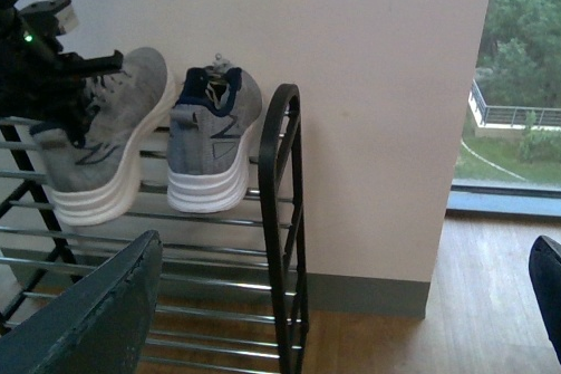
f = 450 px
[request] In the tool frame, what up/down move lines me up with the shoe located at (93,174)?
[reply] Down by 163 mm
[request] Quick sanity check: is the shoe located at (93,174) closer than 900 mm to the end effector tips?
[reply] Yes
